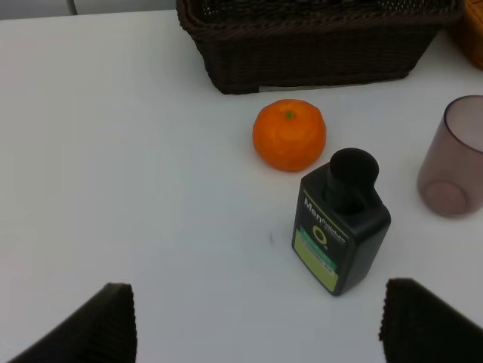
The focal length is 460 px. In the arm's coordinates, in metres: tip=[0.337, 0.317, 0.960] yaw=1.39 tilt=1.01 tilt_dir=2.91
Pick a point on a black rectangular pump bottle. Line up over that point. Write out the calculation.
Black rectangular pump bottle: at (343, 218)
Spot straight below the gripper: below the picture
Offset right in the picture ~ 0.076 m
Offset up in the picture ~ 0.113 m
Picture right, in the arm's axes = (cos(yaw), sin(yaw)) = (cos(1.39), sin(1.39)) = (0.180, 0.984)
Picture up, in the arm's axes = (-sin(yaw), cos(yaw)) = (-0.984, 0.180)
Move = offset right * picture right + offset up * picture up = 0.076 * (0.180, 0.984) + 0.113 * (-0.984, 0.180) = (-0.098, 0.095) m
Goal = tip + move = (0.337, 0.317) + (-0.098, 0.095) = (0.239, 0.412) m
Length of the move = sqrt((-0.098)**2 + 0.095**2) = 0.136 m
Already lined up (within 0.02 m)? 0.136 >= 0.02, so no
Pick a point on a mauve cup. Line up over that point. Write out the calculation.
Mauve cup: at (450, 179)
Spot straight below the gripper: below the picture
Offset right in the picture ~ 0.186 m
Offset up in the picture ~ 0.177 m
Picture right, in the arm's axes = (cos(yaw), sin(yaw)) = (cos(1.39), sin(1.39)) = (0.180, 0.984)
Picture up, in the arm's axes = (-sin(yaw), cos(yaw)) = (-0.984, 0.180)
Move = offset right * picture right + offset up * picture up = 0.186 * (0.180, 0.984) + 0.177 * (-0.984, 0.180) = (-0.141, 0.215) m
Goal = tip + move = (0.337, 0.317) + (-0.141, 0.215) = (0.196, 0.532) m
Length of the move = sqrt((-0.141)**2 + 0.215**2) = 0.257 m
Already lined up (within 0.02 m)? 0.257 >= 0.02, so no
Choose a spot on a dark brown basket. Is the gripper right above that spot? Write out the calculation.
Dark brown basket: at (255, 44)
Spot straight below the gripper: below the picture
Offset right in the picture ~ 0.024 m
Offset up in the picture ~ 0.339 m
Picture right, in the arm's axes = (cos(yaw), sin(yaw)) = (cos(1.39), sin(1.39)) = (0.180, 0.984)
Picture up, in the arm's axes = (-sin(yaw), cos(yaw)) = (-0.984, 0.180)
Move = offset right * picture right + offset up * picture up = 0.024 * (0.180, 0.984) + 0.339 * (-0.984, 0.180) = (-0.329, 0.085) m
Goal = tip + move = (0.337, 0.317) + (-0.329, 0.085) = (0.008, 0.402) m
Length of the move = sqrt((-0.329)**2 + 0.085**2) = 0.340 m
Lined up (within 0.02 m)? 0.340 >= 0.02, so no
